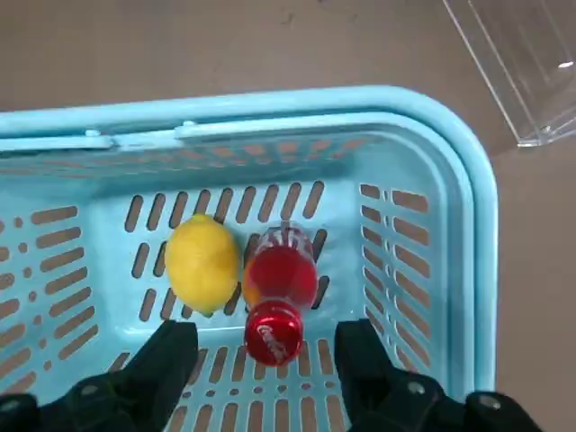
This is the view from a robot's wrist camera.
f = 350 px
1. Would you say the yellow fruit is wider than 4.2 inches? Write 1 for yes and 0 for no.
0
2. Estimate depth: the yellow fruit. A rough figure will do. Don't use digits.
eleven inches
